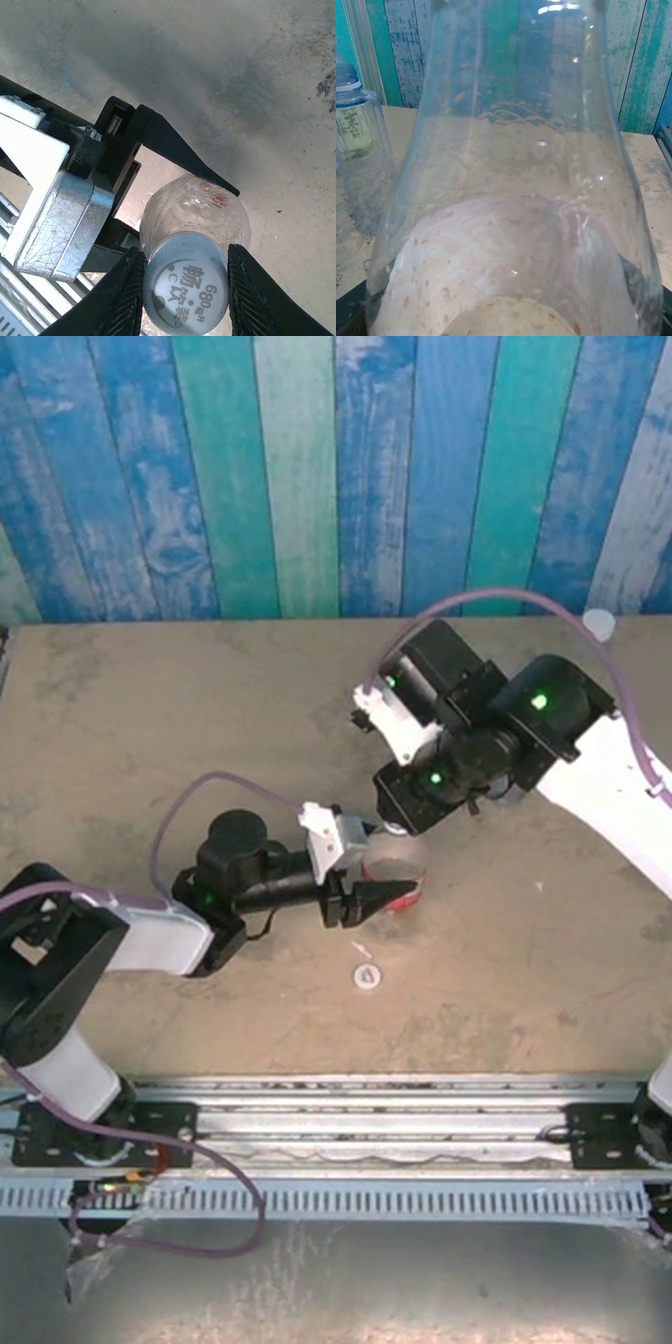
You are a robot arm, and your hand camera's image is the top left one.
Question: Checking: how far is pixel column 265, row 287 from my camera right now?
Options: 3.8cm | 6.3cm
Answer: 6.3cm

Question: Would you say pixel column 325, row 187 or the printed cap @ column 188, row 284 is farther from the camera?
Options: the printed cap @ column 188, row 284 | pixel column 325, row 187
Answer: pixel column 325, row 187

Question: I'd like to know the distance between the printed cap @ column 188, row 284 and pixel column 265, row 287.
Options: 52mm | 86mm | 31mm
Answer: 31mm

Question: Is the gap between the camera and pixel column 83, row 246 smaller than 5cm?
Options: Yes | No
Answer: No

